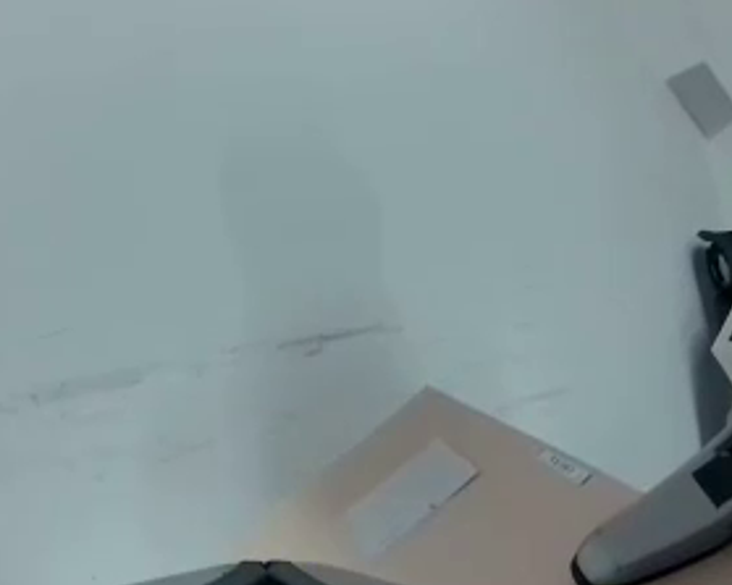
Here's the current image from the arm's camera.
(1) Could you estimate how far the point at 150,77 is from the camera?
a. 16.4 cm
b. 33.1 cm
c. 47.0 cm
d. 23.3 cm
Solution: c. 47.0 cm
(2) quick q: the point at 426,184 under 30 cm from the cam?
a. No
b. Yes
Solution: a. No
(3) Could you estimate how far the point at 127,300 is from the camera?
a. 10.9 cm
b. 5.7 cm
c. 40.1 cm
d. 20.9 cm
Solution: c. 40.1 cm
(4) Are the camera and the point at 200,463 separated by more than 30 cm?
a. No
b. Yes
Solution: b. Yes
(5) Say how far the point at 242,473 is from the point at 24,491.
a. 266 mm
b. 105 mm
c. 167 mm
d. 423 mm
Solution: a. 266 mm
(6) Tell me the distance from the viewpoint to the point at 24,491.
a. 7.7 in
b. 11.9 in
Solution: b. 11.9 in
